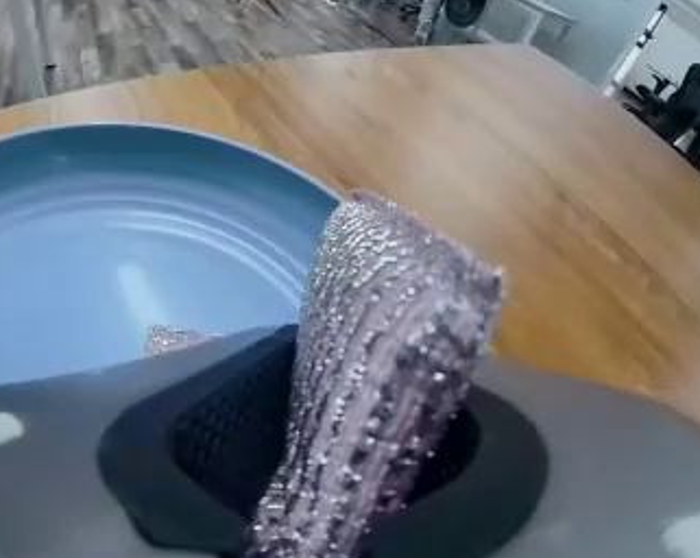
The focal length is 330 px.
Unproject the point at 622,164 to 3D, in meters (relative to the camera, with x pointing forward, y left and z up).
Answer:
(0.341, -0.352, 0.119)

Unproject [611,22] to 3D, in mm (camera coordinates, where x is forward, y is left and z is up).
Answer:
(2127, -2708, 2267)

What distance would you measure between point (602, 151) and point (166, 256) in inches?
18.53

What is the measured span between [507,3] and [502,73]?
3.913 m

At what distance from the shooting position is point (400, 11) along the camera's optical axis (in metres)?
2.787

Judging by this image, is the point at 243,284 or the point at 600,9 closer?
the point at 243,284

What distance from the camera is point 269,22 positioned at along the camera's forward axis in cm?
184.8

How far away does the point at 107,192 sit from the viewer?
0.124 meters

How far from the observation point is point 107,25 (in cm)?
134.4

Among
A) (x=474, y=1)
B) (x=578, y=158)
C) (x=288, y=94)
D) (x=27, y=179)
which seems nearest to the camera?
(x=27, y=179)

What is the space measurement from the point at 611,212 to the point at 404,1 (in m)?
4.277

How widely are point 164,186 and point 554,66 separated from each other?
744mm

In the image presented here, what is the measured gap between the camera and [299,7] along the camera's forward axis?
2142 millimetres

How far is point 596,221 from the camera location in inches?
9.76

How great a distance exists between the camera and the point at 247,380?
7.7 cm

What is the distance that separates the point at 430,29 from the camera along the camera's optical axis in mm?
2024

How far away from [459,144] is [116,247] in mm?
243

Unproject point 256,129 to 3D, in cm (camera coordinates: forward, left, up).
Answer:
(18.7, 6.0, 9.2)

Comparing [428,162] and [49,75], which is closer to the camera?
[428,162]

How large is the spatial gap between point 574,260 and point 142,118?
30.2 centimetres

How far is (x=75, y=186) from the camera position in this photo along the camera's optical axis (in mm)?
116

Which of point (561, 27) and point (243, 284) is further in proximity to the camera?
point (561, 27)

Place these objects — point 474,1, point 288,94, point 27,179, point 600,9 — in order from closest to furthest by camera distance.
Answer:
point 27,179 → point 288,94 → point 474,1 → point 600,9
